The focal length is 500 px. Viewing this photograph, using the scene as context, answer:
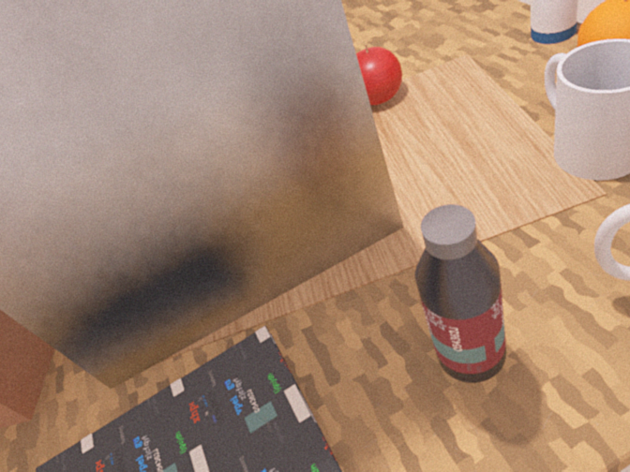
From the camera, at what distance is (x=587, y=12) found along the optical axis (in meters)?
1.936

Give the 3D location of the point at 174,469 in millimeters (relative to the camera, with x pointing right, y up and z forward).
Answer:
(-104, -174, 372)

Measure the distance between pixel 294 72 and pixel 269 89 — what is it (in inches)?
0.82

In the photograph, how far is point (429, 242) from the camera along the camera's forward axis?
0.269m

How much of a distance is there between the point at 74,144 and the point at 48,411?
0.928 feet

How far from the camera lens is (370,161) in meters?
0.410

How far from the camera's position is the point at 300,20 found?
319mm

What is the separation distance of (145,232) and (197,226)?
38 millimetres

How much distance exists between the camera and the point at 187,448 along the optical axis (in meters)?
0.381

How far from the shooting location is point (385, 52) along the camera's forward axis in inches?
23.02

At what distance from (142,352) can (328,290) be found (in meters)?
0.174

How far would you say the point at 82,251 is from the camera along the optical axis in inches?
14.22

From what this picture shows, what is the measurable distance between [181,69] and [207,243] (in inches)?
5.54

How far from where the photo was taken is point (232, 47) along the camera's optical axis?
1.028ft

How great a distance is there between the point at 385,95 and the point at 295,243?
25.9 cm

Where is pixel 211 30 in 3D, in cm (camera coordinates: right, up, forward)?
(-6.3, 12.5, 30.3)

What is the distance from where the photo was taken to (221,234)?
398mm

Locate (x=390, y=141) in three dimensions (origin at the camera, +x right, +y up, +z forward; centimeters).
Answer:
(8.7, 10.8, 56.7)
